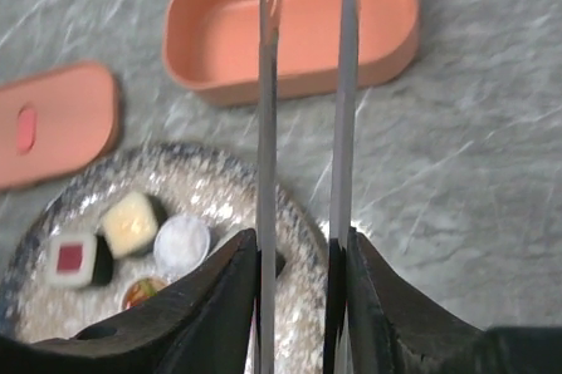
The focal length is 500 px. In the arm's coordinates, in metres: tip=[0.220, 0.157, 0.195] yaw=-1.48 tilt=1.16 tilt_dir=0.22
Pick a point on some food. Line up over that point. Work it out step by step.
Food: at (79, 260)
Where the gripper would land: (394, 285)
Offset right in the image ≈ -0.220 m
Offset up in the image ≈ 0.017 m
Image right, in the arm's axes = (cos(yaw), sin(yaw)) = (cos(-1.48), sin(-1.48)) = (0.091, -0.996)
Image up, in the arm's axes = (-sin(yaw), cos(yaw)) = (0.996, 0.091)
Move = offset right × image right + offset up × image up = -0.220 × (0.091, -0.996) + 0.017 × (0.996, 0.091) = (-0.003, 0.221) m
New position = tip + move = (0.220, 0.157) + (-0.003, 0.221) = (0.217, 0.378) m
Length of the move = √((-0.003)² + 0.221²) = 0.221 m
Lined up to begin with (within 0.02 m)? 0.221 ≥ 0.02, so no
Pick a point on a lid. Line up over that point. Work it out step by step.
Lid: at (24, 132)
Where the gripper would land: (394, 285)
Offset right in the image ≈ -0.320 m
Offset up in the image ≈ 0.135 m
Image right, in the arm's axes = (cos(yaw), sin(yaw)) = (cos(-1.48), sin(-1.48)) = (0.091, -0.996)
Image up, in the arm's axes = (-sin(yaw), cos(yaw)) = (0.996, 0.091)
Move = offset right × image right + offset up × image up = -0.320 × (0.091, -0.996) + 0.135 × (0.996, 0.091) = (0.105, 0.331) m
New position = tip + move = (0.220, 0.157) + (0.105, 0.331) = (0.325, 0.488) m
Length of the move = √(0.105² + 0.331²) = 0.347 m
Lined up to begin with (within 0.02 m)? 0.347 ≥ 0.02, so no
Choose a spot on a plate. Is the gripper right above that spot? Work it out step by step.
Plate: at (200, 180)
Where the gripper would land: (394, 285)
Offset right in the image ≈ -0.141 m
Offset up in the image ≈ 0.078 m
Image right, in the arm's axes = (cos(yaw), sin(yaw)) = (cos(-1.48), sin(-1.48)) = (0.091, -0.996)
Image up, in the arm's axes = (-sin(yaw), cos(yaw)) = (0.996, 0.091)
Move = offset right × image right + offset up × image up = -0.141 × (0.091, -0.996) + 0.078 × (0.996, 0.091) = (0.065, 0.148) m
New position = tip + move = (0.220, 0.157) + (0.065, 0.148) = (0.285, 0.305) m
Length of the move = √(0.065² + 0.148²) = 0.162 m
Lined up (within 0.02 m)? 0.162 ≥ 0.02, so no
